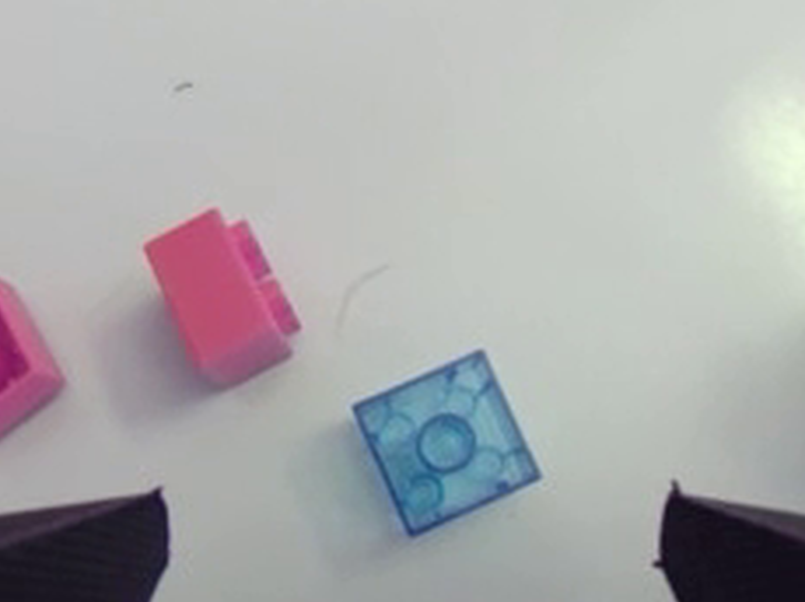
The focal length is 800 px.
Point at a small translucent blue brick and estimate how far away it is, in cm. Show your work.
Pixel: (439, 432)
Opposite edges: (417, 380), (475, 507)
Apparent size = sqrt((475 - 417)^2 + (507 - 380)^2) = 140 px
Actual size ≈ 3.0 cm
Distance from the camera = focal length * actual size / apparent size = 800 * 3.0 / 140 = 17.1 cm
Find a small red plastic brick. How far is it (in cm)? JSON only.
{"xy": [208, 260], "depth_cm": 16.8}
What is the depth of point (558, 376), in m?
0.195
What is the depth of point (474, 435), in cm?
17.0
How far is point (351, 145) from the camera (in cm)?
20.8
